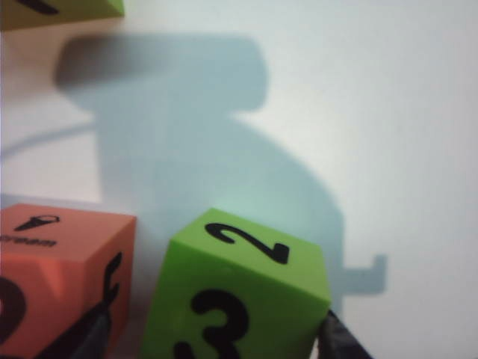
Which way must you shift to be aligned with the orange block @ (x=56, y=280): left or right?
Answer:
left
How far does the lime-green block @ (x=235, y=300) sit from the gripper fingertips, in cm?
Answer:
0.8 cm
